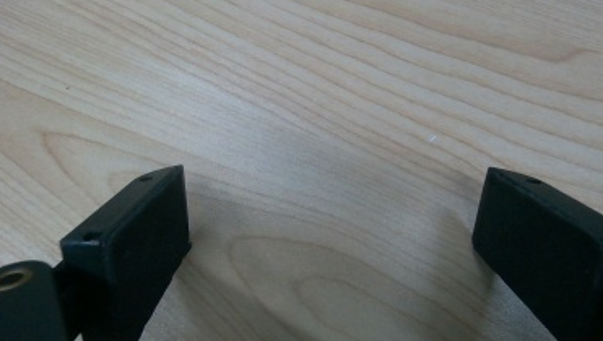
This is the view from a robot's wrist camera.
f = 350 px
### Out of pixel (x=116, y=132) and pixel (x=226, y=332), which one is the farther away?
pixel (x=116, y=132)

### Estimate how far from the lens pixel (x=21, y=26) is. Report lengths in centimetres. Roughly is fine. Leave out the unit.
14

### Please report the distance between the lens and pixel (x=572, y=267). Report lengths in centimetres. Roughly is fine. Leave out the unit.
6

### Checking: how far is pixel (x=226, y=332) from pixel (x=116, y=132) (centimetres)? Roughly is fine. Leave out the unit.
7

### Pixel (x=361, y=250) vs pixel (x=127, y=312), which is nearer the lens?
pixel (x=127, y=312)

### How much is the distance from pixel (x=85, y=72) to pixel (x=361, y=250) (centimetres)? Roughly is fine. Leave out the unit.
12

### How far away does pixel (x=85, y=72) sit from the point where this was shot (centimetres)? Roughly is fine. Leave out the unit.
13

